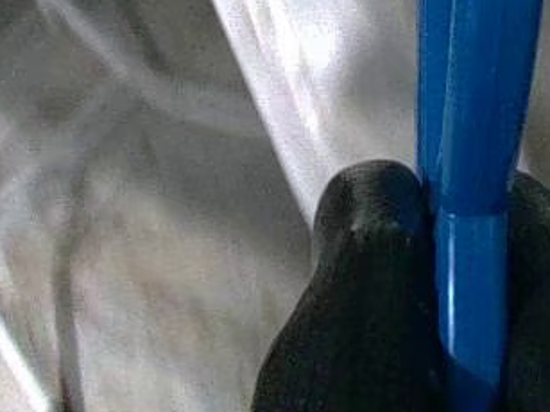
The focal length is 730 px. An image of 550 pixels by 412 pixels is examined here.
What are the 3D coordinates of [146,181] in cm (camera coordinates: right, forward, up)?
(-18.6, 111.1, 3.8)

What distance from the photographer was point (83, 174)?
3.783 ft

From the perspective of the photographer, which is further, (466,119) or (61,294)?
(61,294)

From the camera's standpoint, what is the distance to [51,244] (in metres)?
1.103

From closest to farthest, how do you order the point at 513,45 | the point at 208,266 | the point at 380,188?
the point at 513,45 → the point at 380,188 → the point at 208,266

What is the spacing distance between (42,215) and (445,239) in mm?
1124

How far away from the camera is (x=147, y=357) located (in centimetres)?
97.4

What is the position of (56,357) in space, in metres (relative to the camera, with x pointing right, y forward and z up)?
(-0.279, 1.012, -0.194)

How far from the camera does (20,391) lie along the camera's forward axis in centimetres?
100.4

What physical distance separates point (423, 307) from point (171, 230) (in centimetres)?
100.2

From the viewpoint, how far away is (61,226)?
1.112 meters

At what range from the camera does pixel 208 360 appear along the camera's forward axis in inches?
37.37

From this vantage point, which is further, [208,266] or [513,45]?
[208,266]

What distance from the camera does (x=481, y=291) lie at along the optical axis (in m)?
0.065

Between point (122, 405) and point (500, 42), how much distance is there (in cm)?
95.4

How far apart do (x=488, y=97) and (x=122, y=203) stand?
3.508 ft

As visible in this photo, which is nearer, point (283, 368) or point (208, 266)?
point (283, 368)

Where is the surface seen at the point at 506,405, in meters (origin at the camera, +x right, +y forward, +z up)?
(0.020, 0.063, -0.018)

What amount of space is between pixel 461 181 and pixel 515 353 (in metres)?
0.016

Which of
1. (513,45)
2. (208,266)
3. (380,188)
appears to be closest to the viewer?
(513,45)

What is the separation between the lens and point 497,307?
0.214 ft

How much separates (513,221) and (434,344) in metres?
0.018

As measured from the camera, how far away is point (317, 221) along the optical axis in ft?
0.282
